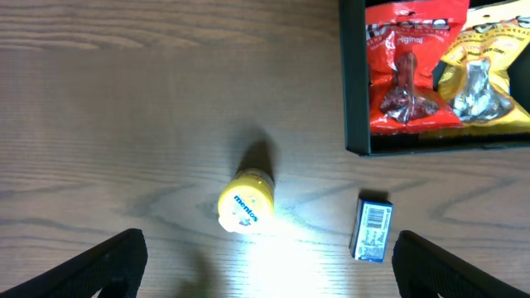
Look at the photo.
Query: Quick one: fingertip distance to the red snack packet? [cm]
Result: Roughly 29.2 centimeters
Query: What would it take, sideways and vertically, for the arm to point at the yellow candy bag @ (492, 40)? [cm]
Result: Right 23.0 centimeters, up 5.2 centimeters
Query: the depth at the yellow candy bag? [cm]
Result: Roughly 27.2 centimeters
Query: I need to line up with the small blue box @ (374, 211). How far sideways? [cm]
Result: Right 13.3 centimeters
Query: Along the approach direction, how far is the small blue box past the fingertips? [cm]
Result: Roughly 19.3 centimeters
